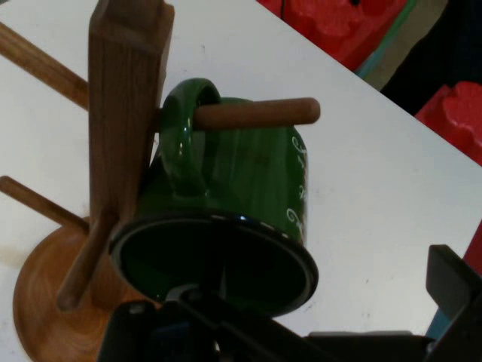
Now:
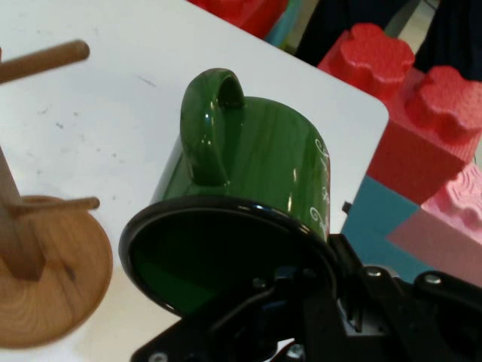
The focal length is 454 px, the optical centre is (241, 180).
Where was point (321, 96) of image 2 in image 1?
[426, 154]
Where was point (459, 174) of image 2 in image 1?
out of view
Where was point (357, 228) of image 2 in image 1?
hidden
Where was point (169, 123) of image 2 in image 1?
hidden
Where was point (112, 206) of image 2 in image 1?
hidden
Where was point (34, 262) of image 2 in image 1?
[120, 295]
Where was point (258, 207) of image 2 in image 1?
moved
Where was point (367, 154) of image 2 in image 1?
[471, 228]
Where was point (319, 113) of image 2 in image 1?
[422, 173]
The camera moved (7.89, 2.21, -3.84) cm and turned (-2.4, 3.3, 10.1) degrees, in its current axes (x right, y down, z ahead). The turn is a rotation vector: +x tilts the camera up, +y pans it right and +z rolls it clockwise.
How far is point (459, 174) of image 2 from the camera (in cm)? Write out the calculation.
In image 1: out of view, so can't triangulate
Estimated depth ≈ 90.4 cm
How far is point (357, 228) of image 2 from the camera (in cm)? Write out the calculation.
In image 1: hidden, so can't triangulate
Estimated depth ≈ 103.7 cm
